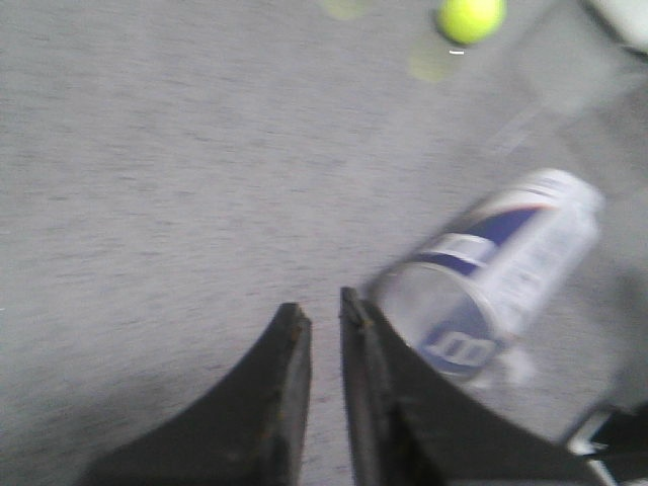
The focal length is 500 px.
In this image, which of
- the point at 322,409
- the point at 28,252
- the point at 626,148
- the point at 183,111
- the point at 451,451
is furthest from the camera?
the point at 626,148

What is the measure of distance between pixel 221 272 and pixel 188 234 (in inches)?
1.11

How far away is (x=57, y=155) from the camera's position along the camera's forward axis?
10.44 inches

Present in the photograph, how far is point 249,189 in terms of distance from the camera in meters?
0.310

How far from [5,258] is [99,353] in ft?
0.201

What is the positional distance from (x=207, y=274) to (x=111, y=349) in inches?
2.36

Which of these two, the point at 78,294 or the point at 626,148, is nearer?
the point at 78,294

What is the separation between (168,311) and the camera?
247 mm

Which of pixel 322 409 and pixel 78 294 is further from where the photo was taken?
pixel 322 409

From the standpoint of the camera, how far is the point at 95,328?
228 millimetres

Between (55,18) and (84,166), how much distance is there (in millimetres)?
116

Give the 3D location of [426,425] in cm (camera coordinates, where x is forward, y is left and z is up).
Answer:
(6.9, -1.4, -2.8)

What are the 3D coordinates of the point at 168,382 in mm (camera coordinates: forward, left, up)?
(230, 72, -74)

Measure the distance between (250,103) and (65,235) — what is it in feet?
0.519

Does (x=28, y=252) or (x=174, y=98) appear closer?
(x=28, y=252)

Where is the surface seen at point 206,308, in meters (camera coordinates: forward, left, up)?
(0.256, 0.061, -0.045)

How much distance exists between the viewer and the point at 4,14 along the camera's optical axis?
30.0 cm

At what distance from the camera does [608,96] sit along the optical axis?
0.664m

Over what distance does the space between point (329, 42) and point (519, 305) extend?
0.282 metres

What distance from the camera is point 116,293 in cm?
24.1

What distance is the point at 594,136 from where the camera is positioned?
0.581 meters

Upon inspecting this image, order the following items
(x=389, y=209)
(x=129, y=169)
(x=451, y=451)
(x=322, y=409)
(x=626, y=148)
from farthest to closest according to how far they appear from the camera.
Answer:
(x=626, y=148) > (x=389, y=209) > (x=129, y=169) > (x=322, y=409) > (x=451, y=451)

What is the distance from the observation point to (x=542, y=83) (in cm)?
59.3
